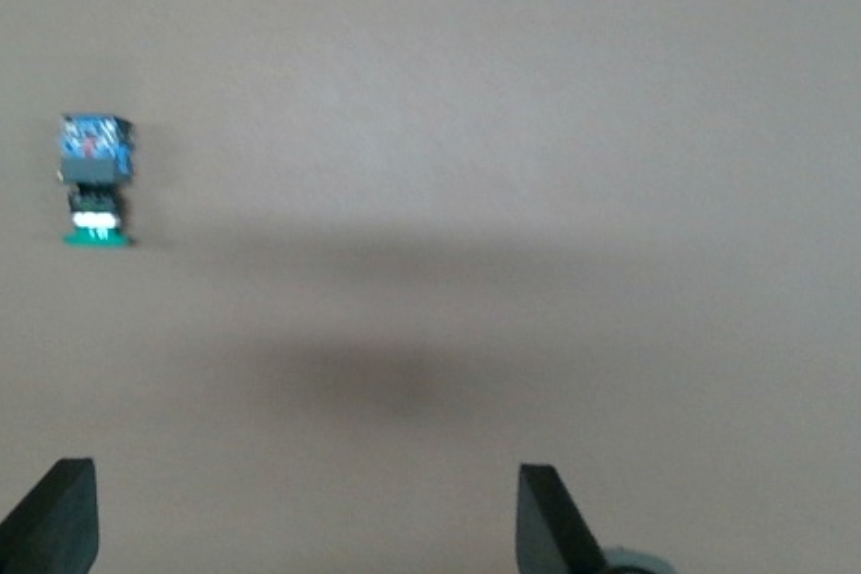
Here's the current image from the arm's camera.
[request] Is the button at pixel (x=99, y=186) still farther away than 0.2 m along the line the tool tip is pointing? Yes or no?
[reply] yes
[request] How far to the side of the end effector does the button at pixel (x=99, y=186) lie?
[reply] 0.144 m left
